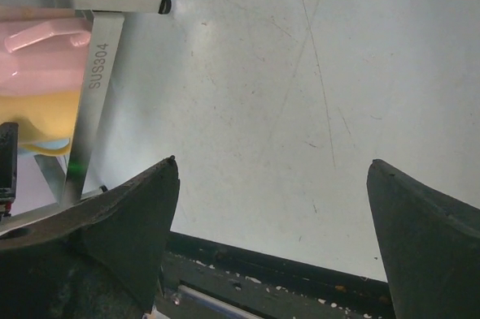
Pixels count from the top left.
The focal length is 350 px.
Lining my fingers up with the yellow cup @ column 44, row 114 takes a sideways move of 267 millimetres to the left.
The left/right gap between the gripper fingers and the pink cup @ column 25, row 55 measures 243 millimetres to the left.
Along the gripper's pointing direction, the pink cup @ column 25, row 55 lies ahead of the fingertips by 185 millimetres.
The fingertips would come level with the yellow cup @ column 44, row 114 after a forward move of 182 millimetres.
